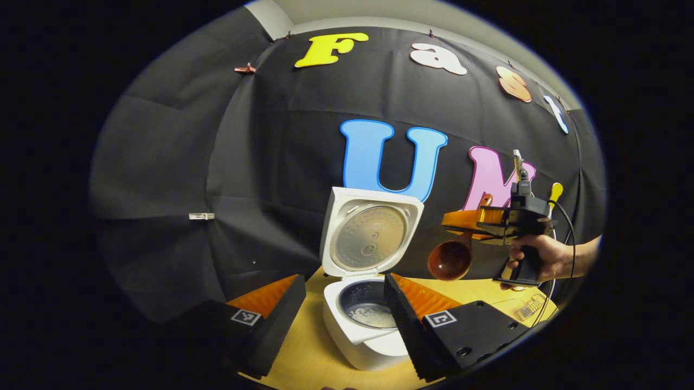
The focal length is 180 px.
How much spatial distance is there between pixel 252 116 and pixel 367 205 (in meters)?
0.587

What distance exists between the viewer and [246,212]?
0.602 m

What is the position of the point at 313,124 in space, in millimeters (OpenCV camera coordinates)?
(-105, -278, 514)

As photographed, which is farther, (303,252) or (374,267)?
(303,252)

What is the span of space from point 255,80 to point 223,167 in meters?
0.441

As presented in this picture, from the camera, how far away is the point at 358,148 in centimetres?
50.6

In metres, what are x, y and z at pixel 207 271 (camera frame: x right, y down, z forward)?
(-0.532, 0.315, 0.453)

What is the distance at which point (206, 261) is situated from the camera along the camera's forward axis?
461 mm

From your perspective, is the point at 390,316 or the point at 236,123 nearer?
the point at 390,316

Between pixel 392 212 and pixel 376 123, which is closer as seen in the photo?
pixel 392 212

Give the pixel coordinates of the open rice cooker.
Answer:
[362, 303]

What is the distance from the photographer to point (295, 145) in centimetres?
54.6

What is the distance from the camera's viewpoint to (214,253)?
0.503 meters

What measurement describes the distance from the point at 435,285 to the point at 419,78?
36.31 inches

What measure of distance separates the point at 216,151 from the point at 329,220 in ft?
1.722

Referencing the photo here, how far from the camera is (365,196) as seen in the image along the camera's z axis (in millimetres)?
329

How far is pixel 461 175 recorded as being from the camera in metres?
0.466

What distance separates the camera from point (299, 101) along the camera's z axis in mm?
501
